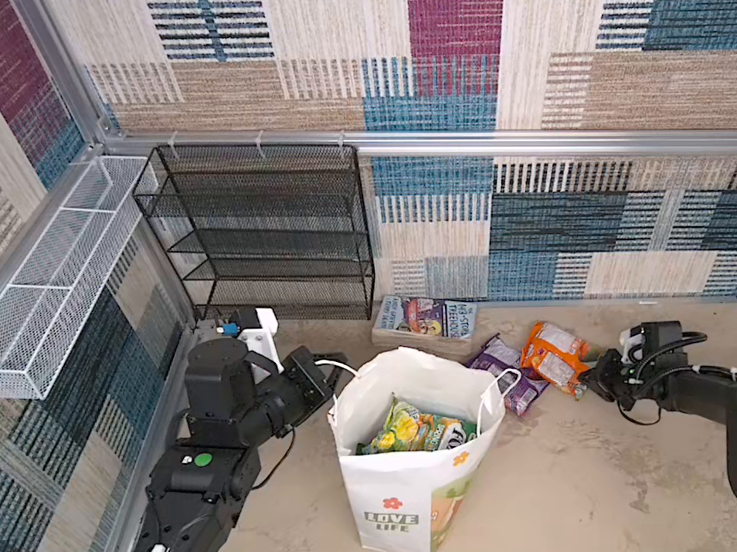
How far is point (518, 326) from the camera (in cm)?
121.1
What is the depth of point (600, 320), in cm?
122.2
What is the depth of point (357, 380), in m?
0.787
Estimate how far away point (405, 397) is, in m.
0.911
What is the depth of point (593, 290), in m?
1.277
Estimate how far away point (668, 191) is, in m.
1.100
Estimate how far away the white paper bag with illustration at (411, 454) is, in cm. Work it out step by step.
Opposite edges: (386, 550), (436, 358)
Real size ~ 29.0 cm
Apparent size = sqrt((436 - 386)**2 + (550 - 358)**2) = 198 px
Focal length ~ 590 px
Depth = focal length * real size / apparent size = 590 * 29.0 / 198 = 86.4 cm
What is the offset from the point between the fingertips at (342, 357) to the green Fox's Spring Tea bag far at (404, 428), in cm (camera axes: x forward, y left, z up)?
8.3, -7.4, -10.2
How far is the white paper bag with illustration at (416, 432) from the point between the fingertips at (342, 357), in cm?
16.6
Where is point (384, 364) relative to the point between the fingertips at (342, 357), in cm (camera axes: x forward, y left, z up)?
4.0, -5.0, -0.9
